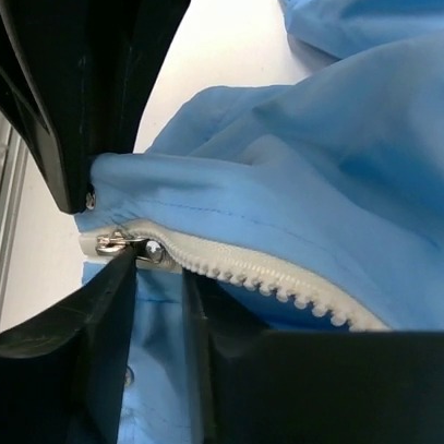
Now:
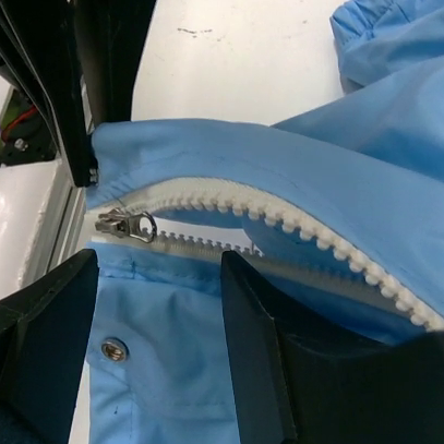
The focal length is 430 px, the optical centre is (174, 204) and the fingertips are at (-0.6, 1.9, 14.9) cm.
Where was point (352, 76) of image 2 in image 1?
[302, 37]
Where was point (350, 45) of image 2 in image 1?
[297, 0]
